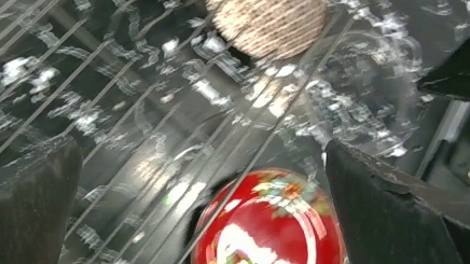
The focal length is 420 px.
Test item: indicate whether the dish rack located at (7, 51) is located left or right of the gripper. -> It's left for the dish rack located at (7, 51).
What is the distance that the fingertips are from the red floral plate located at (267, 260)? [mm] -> 311 millimetres in a straight line.
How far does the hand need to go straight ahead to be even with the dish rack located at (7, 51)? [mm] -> Approx. 203 millimetres.
